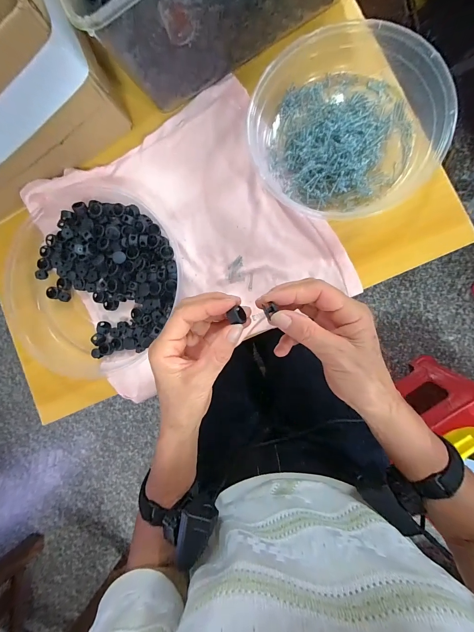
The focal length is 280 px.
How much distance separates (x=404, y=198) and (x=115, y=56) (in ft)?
1.098

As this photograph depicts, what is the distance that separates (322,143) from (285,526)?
1.340 ft

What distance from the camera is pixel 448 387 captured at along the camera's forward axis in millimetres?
631

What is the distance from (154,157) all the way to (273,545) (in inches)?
18.18

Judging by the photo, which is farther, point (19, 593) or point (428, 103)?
point (19, 593)

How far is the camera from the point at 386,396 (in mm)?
226

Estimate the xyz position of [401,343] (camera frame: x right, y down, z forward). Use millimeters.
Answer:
(478, 81, 801)

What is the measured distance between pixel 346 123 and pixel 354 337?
0.245 meters

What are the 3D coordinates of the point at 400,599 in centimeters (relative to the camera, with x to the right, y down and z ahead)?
(11.6, 20.0, 19.5)

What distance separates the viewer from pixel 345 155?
30.2 cm

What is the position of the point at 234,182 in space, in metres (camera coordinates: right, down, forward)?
(-0.003, -0.167, 0.344)

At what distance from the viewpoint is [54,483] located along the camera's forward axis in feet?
3.166

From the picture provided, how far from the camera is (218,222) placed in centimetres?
34.8

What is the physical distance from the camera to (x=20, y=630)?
916 mm

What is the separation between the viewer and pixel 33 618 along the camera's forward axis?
935 mm

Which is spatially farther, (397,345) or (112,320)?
(397,345)

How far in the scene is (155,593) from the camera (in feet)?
0.866

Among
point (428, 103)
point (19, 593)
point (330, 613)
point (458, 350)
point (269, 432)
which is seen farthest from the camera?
point (19, 593)

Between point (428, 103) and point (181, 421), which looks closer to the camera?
point (181, 421)

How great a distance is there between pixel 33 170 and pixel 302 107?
1.140 ft

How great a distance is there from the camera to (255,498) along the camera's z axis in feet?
1.089

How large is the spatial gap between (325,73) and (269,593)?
50.9cm

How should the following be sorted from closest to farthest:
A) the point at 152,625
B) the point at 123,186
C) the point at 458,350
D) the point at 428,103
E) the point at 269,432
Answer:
the point at 152,625, the point at 428,103, the point at 123,186, the point at 269,432, the point at 458,350
